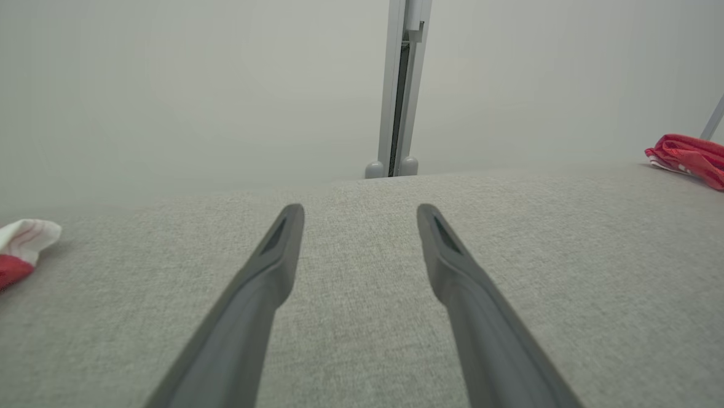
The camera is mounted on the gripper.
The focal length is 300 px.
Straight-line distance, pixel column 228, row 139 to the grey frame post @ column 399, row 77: 35.4 centimetres.
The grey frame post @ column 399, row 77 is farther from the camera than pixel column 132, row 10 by 16.4 centimetres.
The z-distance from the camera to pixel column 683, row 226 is 21.7 centimetres.
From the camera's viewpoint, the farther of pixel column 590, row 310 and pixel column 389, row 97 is pixel column 389, row 97.
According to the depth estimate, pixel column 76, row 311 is 14.6 centimetres from the camera.
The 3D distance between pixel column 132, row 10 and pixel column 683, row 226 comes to 70.6 centimetres.
